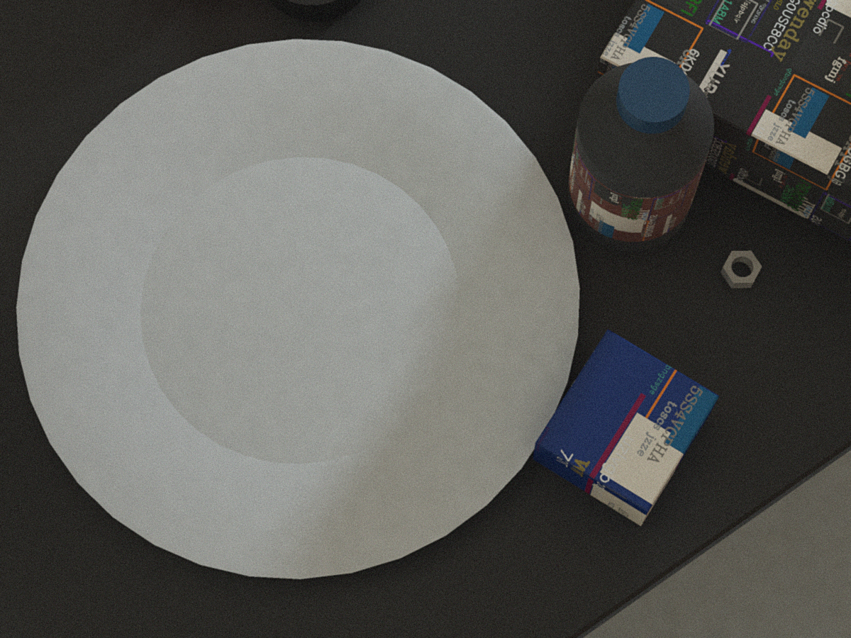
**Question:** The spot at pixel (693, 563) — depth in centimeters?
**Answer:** ~151.6cm

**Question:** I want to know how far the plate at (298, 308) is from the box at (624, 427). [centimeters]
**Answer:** ~16.8cm

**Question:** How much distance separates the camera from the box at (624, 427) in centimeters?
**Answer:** ~85.1cm

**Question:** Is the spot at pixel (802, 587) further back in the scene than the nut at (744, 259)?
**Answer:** yes

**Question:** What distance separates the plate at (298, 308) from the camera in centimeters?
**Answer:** ~90.4cm

